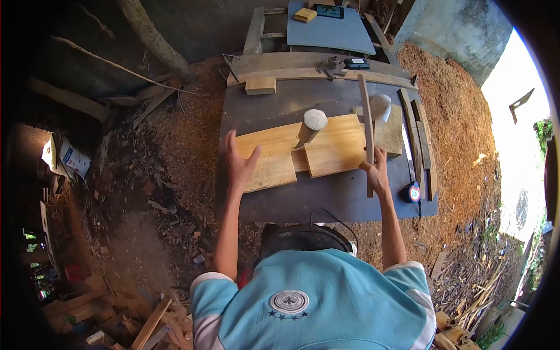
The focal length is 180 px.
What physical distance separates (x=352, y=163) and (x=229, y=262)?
409 millimetres

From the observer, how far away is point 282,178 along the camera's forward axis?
0.475 metres

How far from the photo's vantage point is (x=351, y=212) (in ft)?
1.675

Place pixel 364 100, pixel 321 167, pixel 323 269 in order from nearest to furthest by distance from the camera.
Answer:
pixel 323 269 < pixel 364 100 < pixel 321 167

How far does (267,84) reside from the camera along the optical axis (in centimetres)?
53.2

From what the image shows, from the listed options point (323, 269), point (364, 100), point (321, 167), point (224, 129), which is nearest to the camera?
point (323, 269)

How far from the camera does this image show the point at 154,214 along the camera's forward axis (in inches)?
50.57

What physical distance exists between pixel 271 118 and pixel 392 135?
0.403 metres

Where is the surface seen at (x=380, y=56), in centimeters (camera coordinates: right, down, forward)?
(48.6, -62.3, 63.6)

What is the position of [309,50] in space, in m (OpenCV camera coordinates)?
(0.123, -0.610, 0.668)

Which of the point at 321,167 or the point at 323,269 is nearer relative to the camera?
the point at 323,269

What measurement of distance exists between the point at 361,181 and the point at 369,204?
7.6 centimetres

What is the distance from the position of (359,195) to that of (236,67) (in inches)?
25.85

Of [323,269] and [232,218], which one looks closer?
[323,269]

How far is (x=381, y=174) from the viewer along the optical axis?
0.383 m

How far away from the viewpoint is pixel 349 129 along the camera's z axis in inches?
19.21

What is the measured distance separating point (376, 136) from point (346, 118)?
4.48 inches

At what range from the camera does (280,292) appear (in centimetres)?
23.3

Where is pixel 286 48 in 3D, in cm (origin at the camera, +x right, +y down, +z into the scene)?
(1.2, -58.9, 64.2)

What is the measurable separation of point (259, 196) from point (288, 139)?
0.188 meters

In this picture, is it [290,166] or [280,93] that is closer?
[290,166]

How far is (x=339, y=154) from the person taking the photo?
1.578ft

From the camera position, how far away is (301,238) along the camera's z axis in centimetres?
41.3
